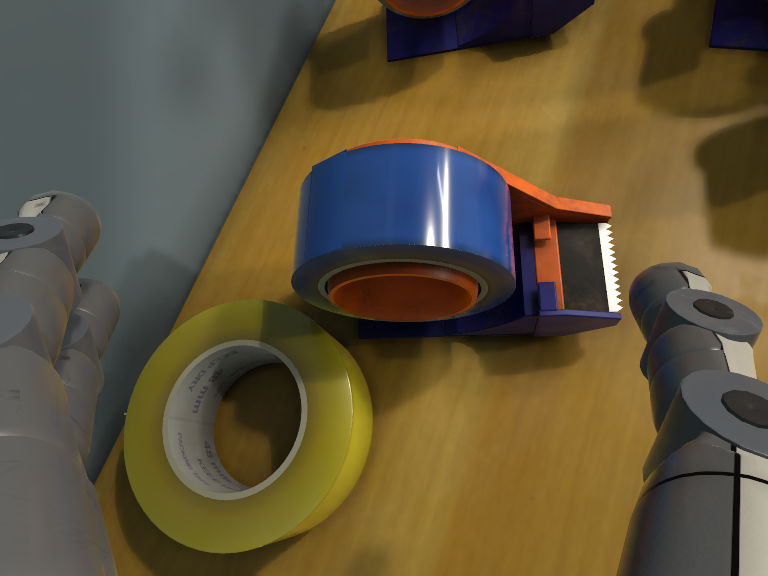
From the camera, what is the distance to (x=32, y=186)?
234 mm

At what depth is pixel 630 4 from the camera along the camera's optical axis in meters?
0.36

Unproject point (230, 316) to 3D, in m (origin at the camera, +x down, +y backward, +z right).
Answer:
(0.016, -0.285, -0.087)

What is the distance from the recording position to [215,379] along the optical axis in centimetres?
30.4

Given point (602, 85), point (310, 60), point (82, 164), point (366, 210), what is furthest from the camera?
point (310, 60)

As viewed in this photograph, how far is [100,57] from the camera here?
0.810ft

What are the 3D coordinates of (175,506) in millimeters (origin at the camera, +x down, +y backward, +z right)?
(111, -255, -106)

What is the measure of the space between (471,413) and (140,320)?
0.705 ft

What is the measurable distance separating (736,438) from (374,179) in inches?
6.31

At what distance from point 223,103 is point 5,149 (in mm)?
145

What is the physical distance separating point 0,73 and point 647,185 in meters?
0.34

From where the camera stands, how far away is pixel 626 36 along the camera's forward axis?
0.35m

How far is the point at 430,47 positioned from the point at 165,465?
1.101 ft

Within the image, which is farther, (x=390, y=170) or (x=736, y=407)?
(x=390, y=170)

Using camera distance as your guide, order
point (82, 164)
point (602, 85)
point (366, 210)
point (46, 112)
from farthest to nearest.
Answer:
point (602, 85) > point (82, 164) > point (46, 112) > point (366, 210)

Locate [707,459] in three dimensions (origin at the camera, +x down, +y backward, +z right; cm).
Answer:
(2.3, -6.8, 4.4)

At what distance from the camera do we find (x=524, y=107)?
1.146ft

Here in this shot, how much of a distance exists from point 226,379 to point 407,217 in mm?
179

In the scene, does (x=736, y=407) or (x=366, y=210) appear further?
(x=366, y=210)

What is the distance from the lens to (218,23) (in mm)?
312

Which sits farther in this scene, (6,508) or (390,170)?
(390,170)

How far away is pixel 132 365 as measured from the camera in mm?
325

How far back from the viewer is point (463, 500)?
27.3 cm
